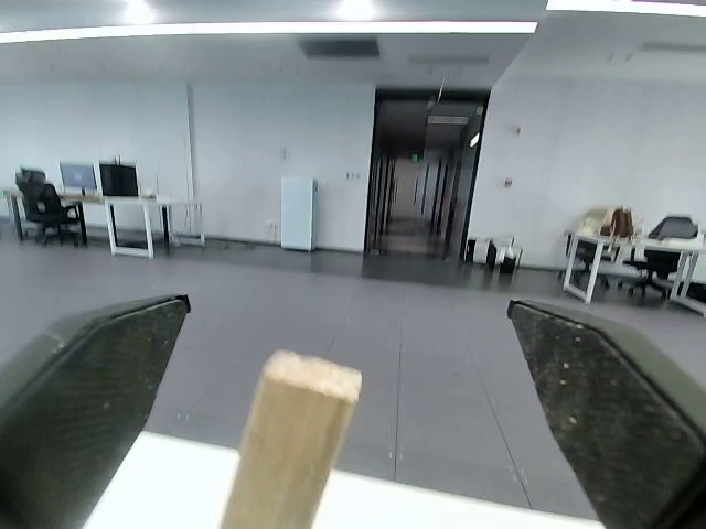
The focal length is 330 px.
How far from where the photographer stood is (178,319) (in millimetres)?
93

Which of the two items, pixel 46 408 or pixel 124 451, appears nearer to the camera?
pixel 46 408

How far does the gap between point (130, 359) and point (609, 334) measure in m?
0.098

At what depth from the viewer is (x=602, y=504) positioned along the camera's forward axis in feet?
0.202

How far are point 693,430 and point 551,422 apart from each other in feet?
0.119

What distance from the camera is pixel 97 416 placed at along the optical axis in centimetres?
6.2

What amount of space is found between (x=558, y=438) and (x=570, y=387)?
14mm

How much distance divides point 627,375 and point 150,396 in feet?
0.327

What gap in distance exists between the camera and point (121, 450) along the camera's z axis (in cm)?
7.1

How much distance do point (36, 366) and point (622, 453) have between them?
0.097 metres

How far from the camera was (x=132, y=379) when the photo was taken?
7.4 cm

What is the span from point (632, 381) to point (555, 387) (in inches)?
0.84

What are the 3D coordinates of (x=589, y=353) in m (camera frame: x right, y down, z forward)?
(0.047, 0.014, 0.067)

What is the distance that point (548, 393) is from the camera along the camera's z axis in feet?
0.258

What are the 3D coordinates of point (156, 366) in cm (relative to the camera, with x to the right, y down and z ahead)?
(-4.8, 2.1, 8.3)

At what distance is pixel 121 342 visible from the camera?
0.231 ft

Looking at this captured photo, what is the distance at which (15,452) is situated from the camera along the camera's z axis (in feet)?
0.149

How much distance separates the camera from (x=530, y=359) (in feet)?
0.291

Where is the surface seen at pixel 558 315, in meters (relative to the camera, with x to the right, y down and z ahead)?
(0.048, 0.008, 0.077)
